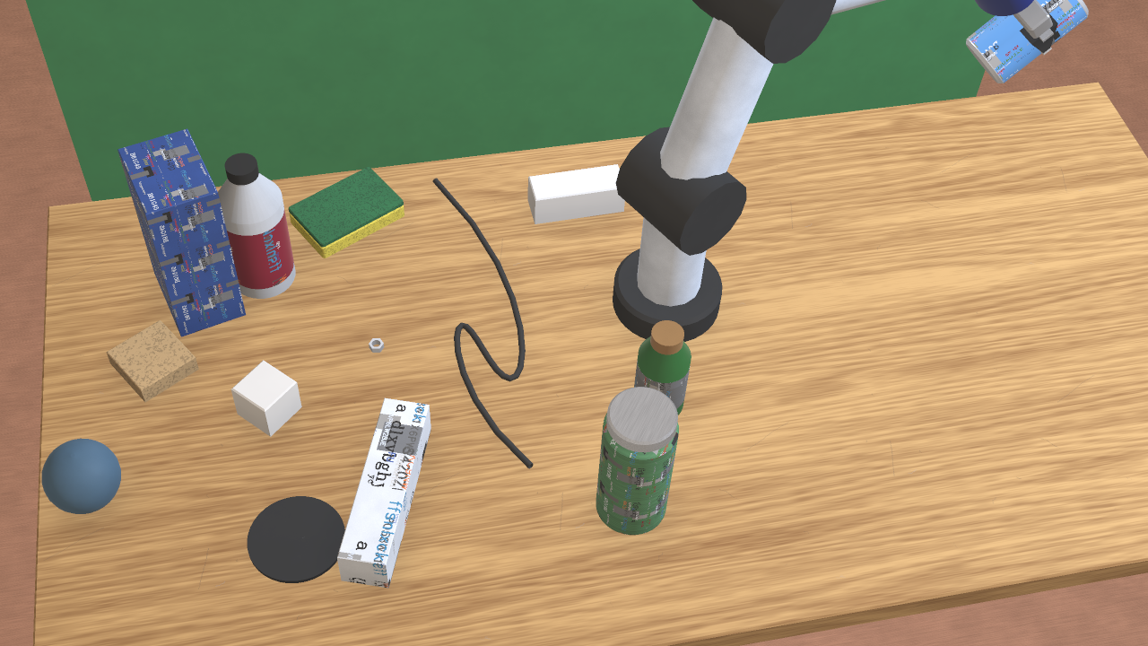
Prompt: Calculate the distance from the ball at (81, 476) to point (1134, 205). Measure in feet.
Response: 3.7ft

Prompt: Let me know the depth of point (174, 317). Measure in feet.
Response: 4.5ft

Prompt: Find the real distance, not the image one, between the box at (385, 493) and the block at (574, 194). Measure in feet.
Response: 1.3ft

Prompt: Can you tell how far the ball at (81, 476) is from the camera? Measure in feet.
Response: 4.0ft

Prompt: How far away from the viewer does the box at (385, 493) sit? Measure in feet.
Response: 4.0ft

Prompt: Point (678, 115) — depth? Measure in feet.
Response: 4.1ft

